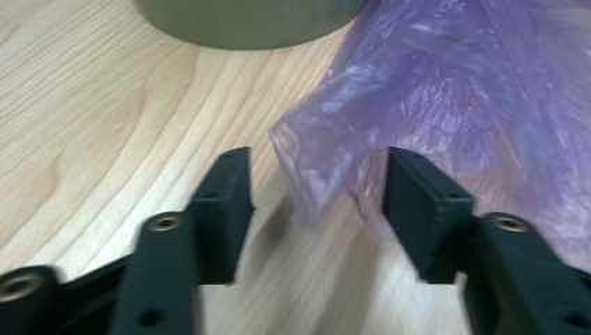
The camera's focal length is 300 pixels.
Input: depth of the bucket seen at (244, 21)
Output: roughly 15.6 centimeters
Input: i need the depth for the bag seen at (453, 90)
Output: roughly 14.2 centimeters
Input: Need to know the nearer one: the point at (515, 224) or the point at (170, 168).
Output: the point at (515, 224)
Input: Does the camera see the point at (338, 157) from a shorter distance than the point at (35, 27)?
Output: yes
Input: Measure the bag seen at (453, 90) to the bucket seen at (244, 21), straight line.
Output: roughly 10.9 centimeters
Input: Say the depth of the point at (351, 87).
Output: roughly 14.1 centimeters
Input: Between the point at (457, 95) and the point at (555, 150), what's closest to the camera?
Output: the point at (555, 150)
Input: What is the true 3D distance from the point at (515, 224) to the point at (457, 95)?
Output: roughly 8.8 centimeters
